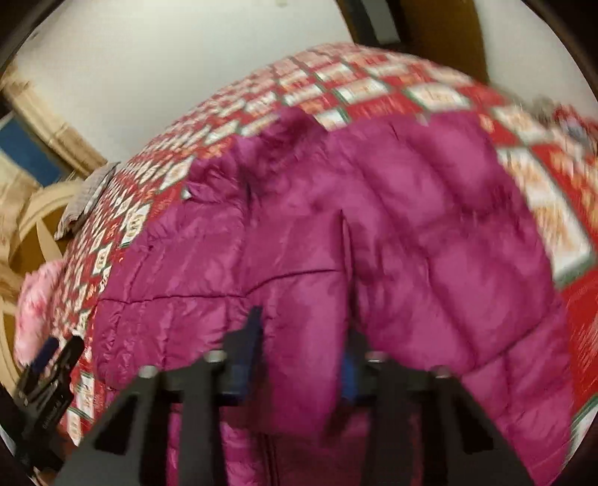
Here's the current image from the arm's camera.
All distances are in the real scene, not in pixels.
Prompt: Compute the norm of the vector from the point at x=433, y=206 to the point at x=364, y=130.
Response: 12.3 cm.

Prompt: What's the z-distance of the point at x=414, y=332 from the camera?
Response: 10.4 cm.

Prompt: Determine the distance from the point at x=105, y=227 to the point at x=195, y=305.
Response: 61.4 cm.

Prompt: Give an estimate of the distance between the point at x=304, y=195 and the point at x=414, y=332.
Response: 13.8 cm.

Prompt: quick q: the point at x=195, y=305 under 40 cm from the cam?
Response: Yes.

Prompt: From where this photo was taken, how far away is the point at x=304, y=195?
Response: 19.1 cm.

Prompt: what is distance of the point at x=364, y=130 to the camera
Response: 20.1 cm.

